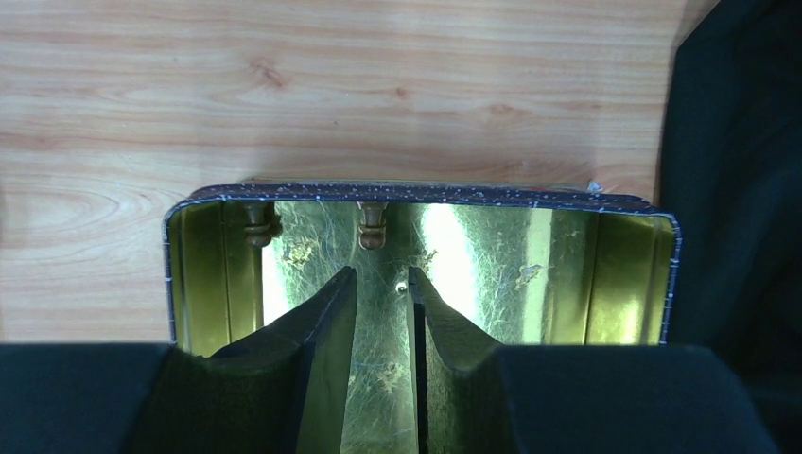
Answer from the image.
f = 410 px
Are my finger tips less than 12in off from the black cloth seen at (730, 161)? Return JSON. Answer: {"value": true}
